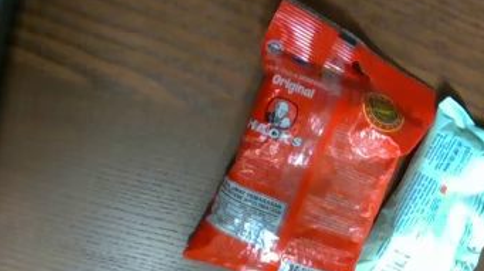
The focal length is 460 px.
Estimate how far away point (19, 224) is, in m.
0.29
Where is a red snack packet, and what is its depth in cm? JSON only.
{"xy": [342, 114], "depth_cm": 26.0}
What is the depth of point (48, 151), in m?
0.29
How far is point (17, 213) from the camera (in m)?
0.29
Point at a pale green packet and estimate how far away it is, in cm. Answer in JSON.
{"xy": [464, 187], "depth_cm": 28.4}
